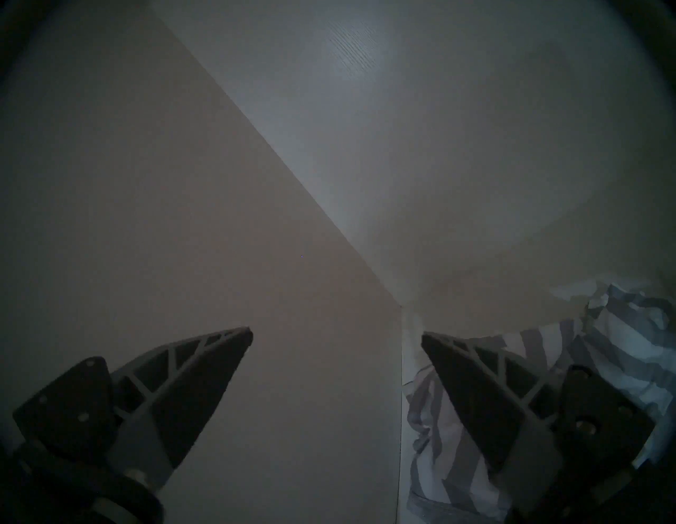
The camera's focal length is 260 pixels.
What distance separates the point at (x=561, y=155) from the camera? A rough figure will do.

35 centimetres

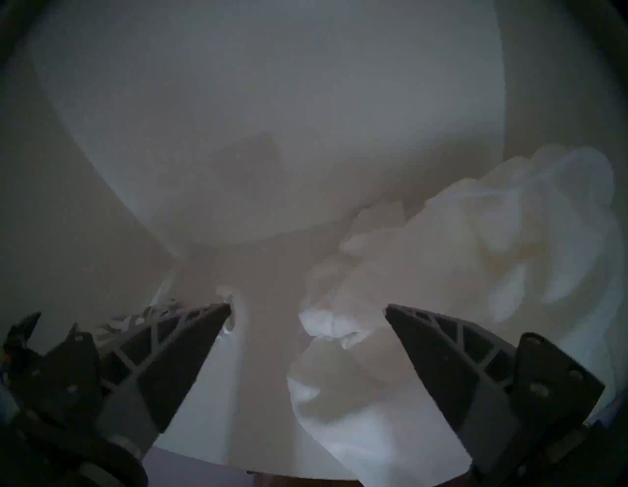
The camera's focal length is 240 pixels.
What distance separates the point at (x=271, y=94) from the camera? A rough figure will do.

42 centimetres

